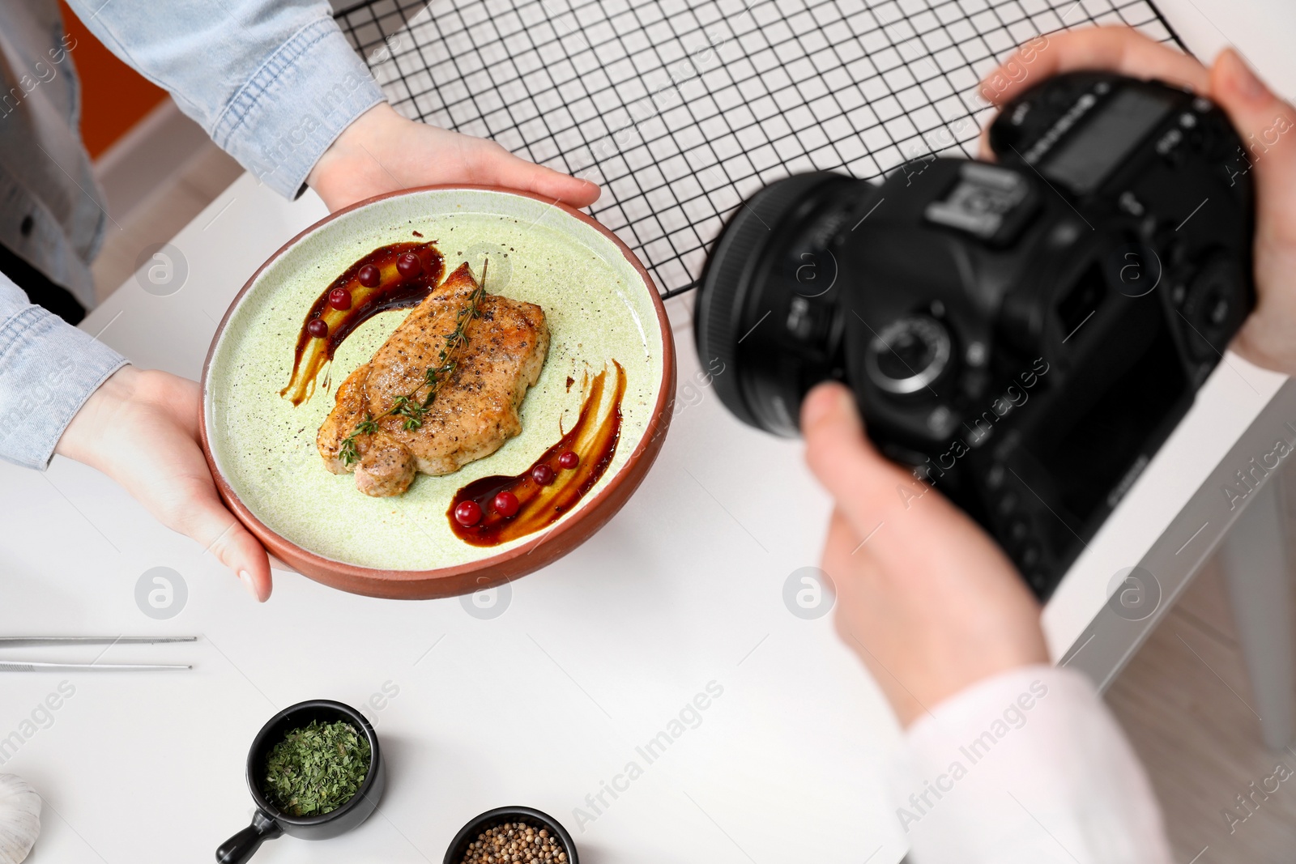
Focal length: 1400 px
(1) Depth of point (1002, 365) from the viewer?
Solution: About 19.2in from the camera.
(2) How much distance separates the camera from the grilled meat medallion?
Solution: Around 25.9in.
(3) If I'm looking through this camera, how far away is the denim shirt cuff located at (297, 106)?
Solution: Roughly 29.2in from the viewpoint.
